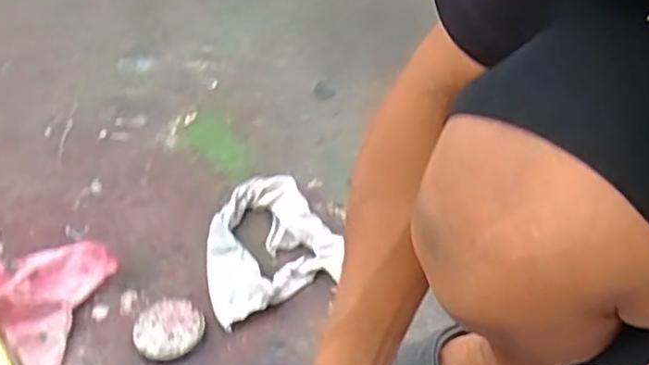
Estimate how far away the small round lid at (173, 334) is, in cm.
72.2
